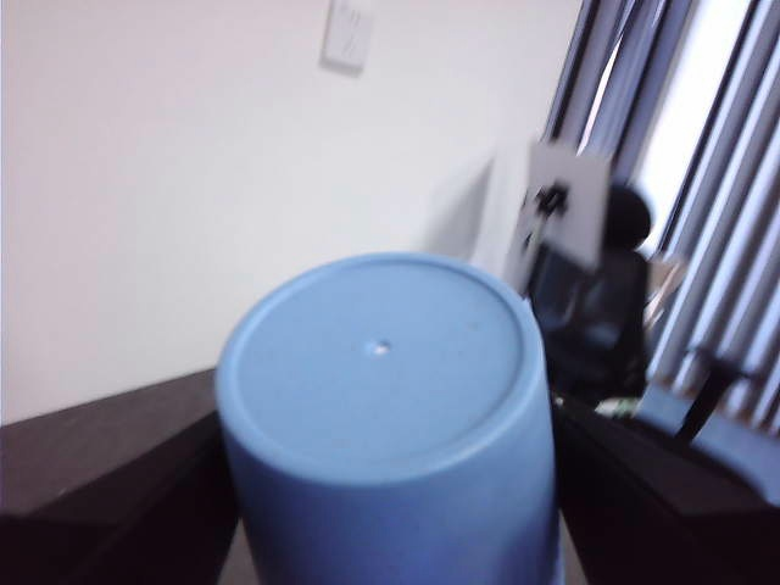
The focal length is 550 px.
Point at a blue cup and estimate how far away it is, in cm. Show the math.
Position in the image: (383, 402)
Endpoints: (222, 419), (550, 419)
Apparent span = 550 - 222 = 328 px
Physical span ~ 5.3 cm
Depth = focal length * physical span / apparent span = 550 * 5.3 / 328 = 8.9 cm
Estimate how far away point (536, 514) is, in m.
0.093
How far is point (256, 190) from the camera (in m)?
0.770
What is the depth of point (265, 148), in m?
0.758
